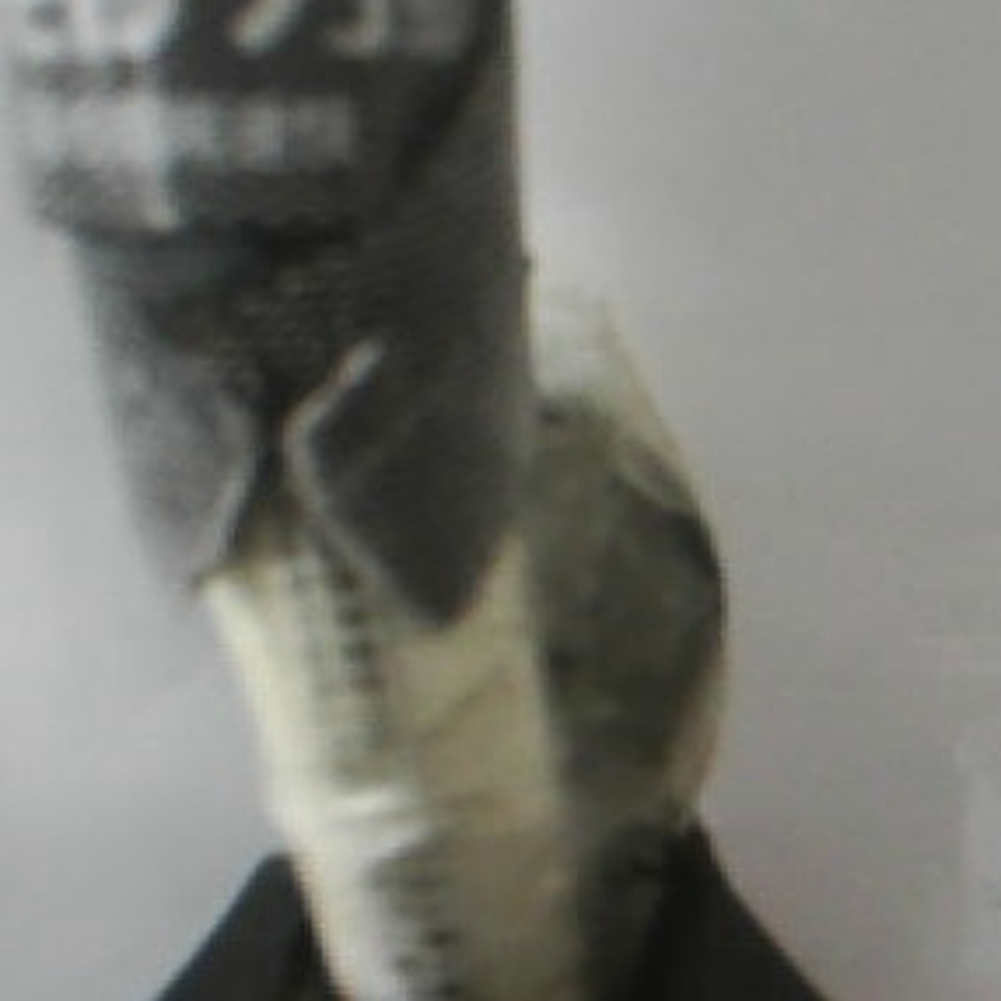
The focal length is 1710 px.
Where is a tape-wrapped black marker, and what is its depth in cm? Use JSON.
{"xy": [257, 19], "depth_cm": 5.8}
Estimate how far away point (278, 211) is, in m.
0.06
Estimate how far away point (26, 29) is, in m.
0.06
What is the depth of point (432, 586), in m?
0.08
